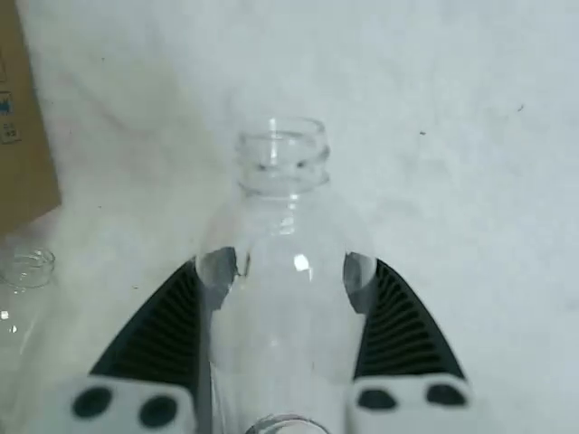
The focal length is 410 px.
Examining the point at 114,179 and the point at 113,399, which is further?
the point at 114,179

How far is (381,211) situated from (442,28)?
0.080 m

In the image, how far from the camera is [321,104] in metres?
0.176

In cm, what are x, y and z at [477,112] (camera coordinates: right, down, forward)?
(7.7, -4.5, 17.6)

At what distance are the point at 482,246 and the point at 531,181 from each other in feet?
0.119

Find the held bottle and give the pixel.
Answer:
(283, 217)

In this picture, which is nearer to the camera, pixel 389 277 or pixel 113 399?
pixel 113 399

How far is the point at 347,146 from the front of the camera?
181 mm

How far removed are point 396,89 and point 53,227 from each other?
170 millimetres

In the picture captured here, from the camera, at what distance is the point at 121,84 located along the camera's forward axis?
175mm

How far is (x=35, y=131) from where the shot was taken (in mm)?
172

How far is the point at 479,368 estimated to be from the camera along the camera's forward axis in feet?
0.702

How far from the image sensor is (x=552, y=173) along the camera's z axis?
0.184m

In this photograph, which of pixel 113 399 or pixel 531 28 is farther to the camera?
pixel 531 28

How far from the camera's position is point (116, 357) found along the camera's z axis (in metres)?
0.085

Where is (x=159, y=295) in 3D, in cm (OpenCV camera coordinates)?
(-3.7, 2.1, 11.0)

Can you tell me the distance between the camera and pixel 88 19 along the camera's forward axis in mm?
167

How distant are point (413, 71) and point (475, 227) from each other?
0.252 ft
